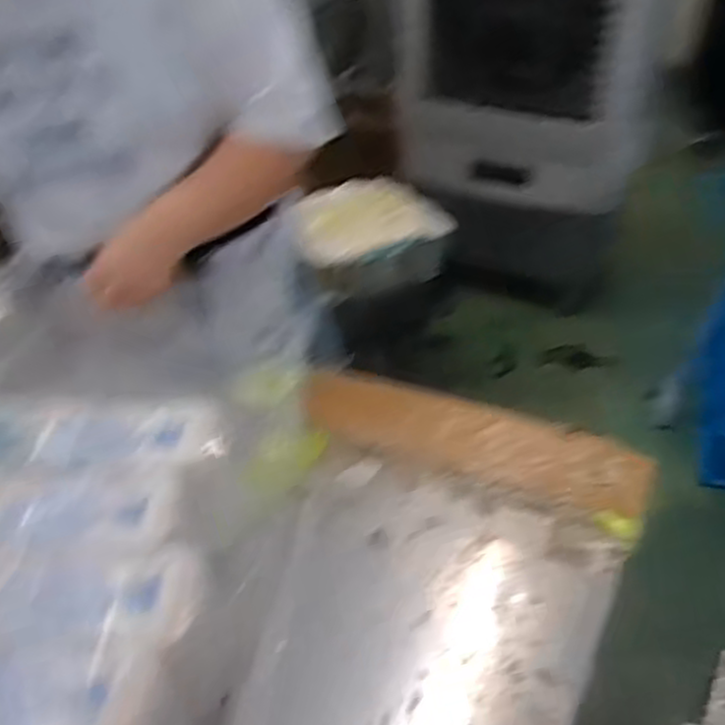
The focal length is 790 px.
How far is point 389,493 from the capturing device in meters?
0.85

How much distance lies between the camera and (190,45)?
88.4cm

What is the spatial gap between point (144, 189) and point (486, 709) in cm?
68.2

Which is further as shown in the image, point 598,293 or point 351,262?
point 598,293

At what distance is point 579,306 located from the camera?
7.507 feet

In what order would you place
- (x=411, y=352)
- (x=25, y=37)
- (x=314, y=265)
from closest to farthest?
(x=25, y=37) → (x=314, y=265) → (x=411, y=352)

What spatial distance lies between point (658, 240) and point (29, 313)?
1.66m

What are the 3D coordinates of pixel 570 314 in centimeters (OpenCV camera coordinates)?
(58.9, -11.9, 229.8)

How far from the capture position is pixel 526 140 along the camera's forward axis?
6.947ft

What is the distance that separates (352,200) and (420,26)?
0.58 meters

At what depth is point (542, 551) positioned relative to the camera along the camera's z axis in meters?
0.79

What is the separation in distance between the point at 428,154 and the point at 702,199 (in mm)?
703

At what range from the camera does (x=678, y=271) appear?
2.15 meters

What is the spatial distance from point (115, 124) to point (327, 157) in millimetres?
1725

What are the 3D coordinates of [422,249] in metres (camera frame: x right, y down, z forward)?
(0.133, -0.231, 1.812)

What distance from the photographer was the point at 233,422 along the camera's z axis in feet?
2.70

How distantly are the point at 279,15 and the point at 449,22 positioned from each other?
1.15m

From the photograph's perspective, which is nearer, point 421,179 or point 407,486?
point 407,486

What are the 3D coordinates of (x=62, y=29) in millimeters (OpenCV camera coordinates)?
(-286, -307, 836)

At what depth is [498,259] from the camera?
2.28m

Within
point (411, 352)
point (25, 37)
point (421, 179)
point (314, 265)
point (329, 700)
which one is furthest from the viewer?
point (421, 179)

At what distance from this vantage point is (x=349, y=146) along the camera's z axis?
8.613ft
